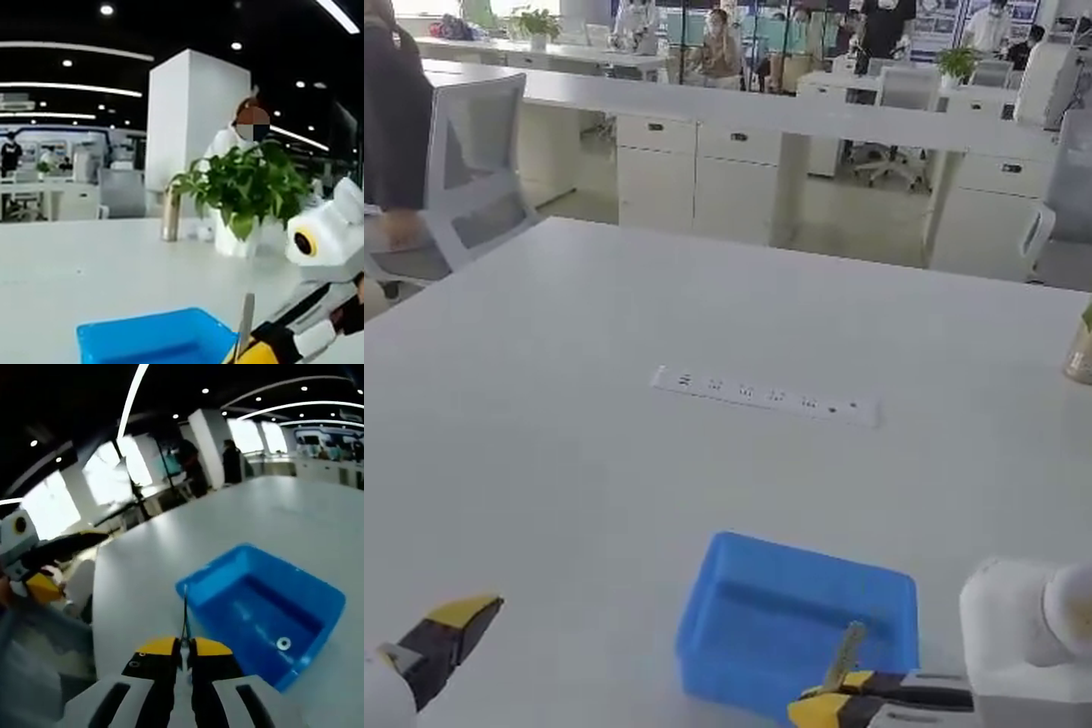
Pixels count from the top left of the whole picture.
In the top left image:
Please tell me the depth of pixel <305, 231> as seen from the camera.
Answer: I'd say 233 millimeters.
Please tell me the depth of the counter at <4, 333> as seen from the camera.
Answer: I'd say 301 millimeters.
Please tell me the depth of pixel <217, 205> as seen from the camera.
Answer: I'd say 787 millimeters.
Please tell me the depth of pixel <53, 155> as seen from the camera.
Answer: I'd say 4610 millimeters.
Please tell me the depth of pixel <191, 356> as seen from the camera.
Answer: I'd say 321 millimeters.
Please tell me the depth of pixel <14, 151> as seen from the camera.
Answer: I'd say 4324 millimeters.
